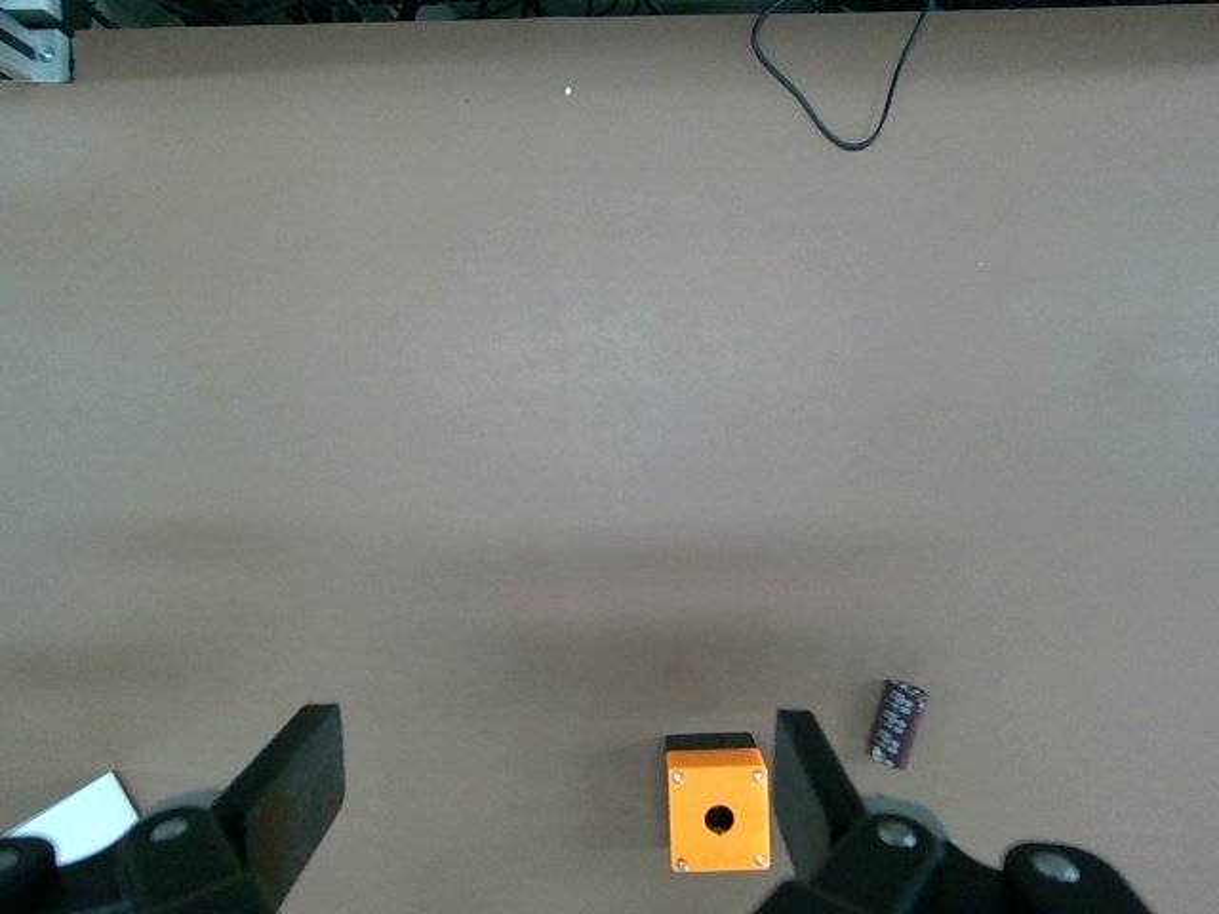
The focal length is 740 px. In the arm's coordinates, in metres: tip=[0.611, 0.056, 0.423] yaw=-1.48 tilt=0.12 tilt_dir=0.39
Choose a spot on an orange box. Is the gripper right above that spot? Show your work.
Orange box: pixel (717, 770)
Going straight down, the gripper lands at: (615, 532)
Error right in the image ≈ 0.074 m
Error up in the image ≈ -0.170 m
Image right, in the arm's axes = (cos(yaw), sin(yaw)) = (cos(-1.48), sin(-1.48)) = (0.091, -0.996)
Image up, in the arm's axes = (-sin(yaw), cos(yaw)) = (0.996, 0.091)
Move = error right × image right + error up × image up = 0.074 × (0.091, -0.996) + (-0.170) × (0.996, 0.091) = (-0.163, -0.089) m
New position = tip + move = (0.611, 0.056) + (-0.163, -0.089) = (0.448, -0.033) m
Distance to move = √((-0.163)² + (-0.089)²) = 0.186 m
Lined up (within 0.02 m)? 0.186 ≥ 0.02, so no
